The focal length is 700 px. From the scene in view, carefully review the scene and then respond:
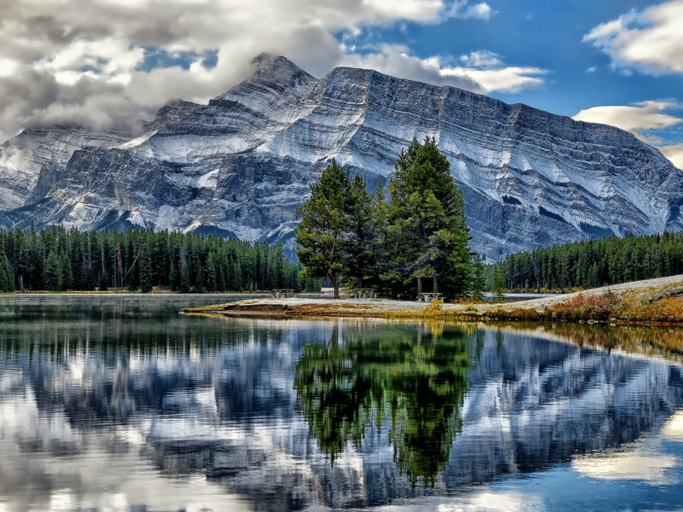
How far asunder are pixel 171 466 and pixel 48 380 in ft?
40.7

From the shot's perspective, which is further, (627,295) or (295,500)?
(627,295)

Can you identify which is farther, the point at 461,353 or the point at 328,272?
the point at 328,272

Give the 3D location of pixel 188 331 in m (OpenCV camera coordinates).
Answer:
(-9.32, 4.67, 44.04)

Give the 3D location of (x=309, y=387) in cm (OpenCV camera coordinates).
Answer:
(-95, 395, 2127)

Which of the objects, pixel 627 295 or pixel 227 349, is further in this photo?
pixel 627 295

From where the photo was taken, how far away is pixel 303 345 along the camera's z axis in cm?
3460

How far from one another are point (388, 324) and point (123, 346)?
21283 millimetres

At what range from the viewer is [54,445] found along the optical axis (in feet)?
47.1

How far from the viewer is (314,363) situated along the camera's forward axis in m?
27.0

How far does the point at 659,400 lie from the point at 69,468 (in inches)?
577

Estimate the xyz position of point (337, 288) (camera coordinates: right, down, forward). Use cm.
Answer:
(-37, 342, 7489)

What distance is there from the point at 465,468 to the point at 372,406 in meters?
5.72

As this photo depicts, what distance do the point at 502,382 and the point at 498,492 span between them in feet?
37.8

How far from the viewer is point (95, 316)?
6570 cm

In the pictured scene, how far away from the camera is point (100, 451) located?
13.8 m

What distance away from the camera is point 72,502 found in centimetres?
1082

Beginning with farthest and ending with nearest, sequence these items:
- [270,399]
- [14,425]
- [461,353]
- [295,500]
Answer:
1. [461,353]
2. [270,399]
3. [14,425]
4. [295,500]

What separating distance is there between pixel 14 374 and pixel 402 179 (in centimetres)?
5160

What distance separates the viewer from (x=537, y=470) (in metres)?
12.0

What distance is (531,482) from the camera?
1135cm

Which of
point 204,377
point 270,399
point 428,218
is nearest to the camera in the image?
point 270,399

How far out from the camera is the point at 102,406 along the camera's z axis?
18.6 meters
